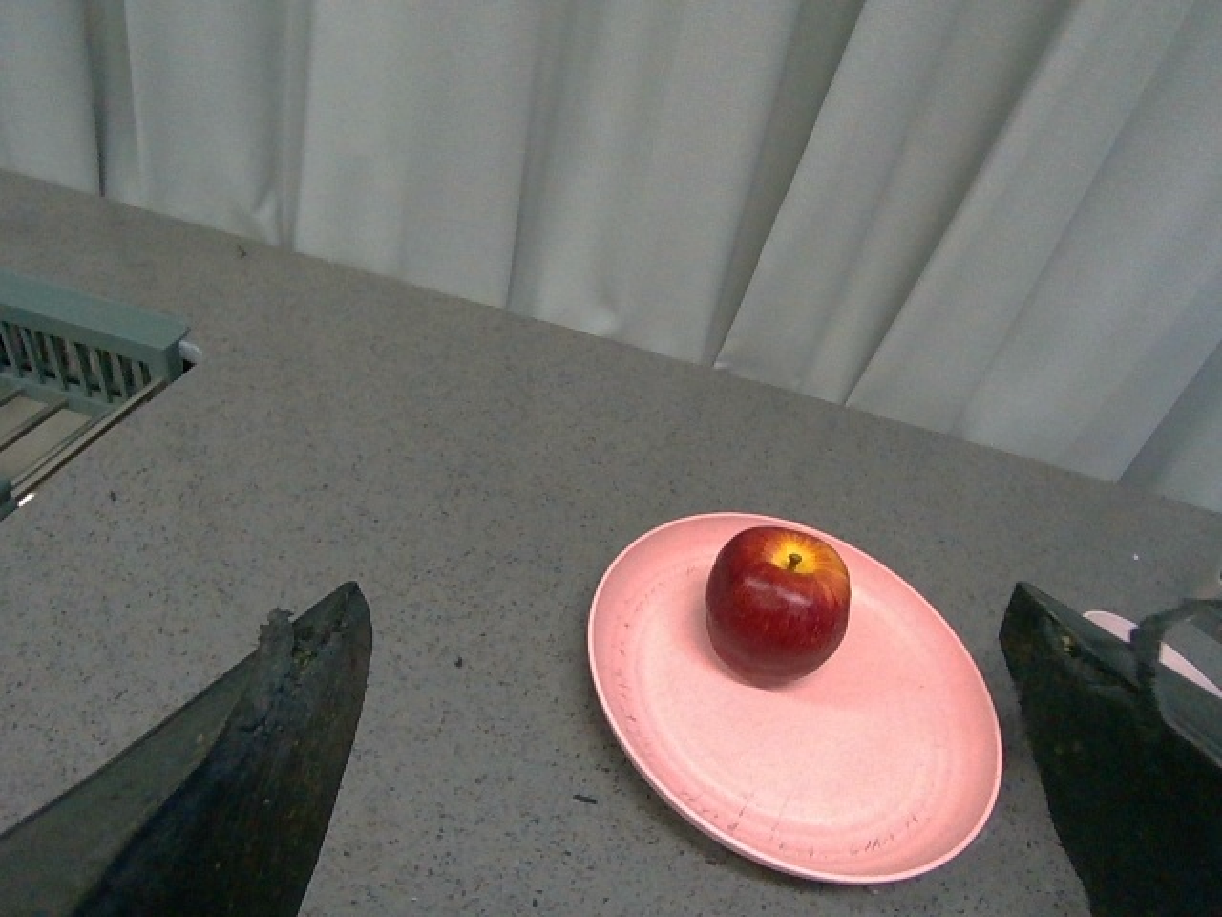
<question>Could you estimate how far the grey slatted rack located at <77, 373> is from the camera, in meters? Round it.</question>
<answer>0.59 meters</answer>
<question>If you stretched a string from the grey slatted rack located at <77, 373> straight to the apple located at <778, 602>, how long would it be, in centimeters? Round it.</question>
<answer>56 centimeters</answer>
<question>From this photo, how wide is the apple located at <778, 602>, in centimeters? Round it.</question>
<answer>7 centimeters</answer>
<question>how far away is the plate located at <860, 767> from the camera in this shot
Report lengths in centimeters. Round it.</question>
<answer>39 centimeters</answer>
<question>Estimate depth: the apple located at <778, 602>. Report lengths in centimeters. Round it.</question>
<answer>38 centimeters</answer>
